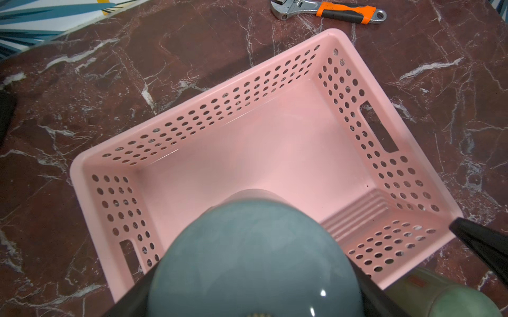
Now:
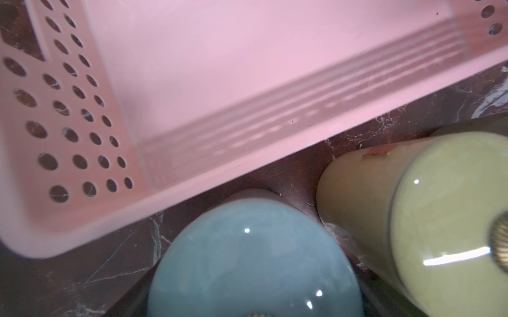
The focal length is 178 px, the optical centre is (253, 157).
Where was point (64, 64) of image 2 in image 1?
hidden
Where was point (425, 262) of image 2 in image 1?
out of view
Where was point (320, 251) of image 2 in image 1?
moved
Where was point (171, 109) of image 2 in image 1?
hidden
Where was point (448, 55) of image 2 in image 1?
[379, 212]
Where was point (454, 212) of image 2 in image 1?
out of view
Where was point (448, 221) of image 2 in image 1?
out of view
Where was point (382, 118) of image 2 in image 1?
hidden
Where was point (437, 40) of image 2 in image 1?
[370, 203]
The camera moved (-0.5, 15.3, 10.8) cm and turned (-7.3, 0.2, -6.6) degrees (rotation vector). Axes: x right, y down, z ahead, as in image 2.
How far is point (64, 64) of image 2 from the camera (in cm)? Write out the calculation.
Match in image 1: hidden, so can't triangulate
Depth ≈ 11.3 cm
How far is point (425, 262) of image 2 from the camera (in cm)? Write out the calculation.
Match in image 1: out of view, so can't triangulate
Depth ≈ 6.8 cm
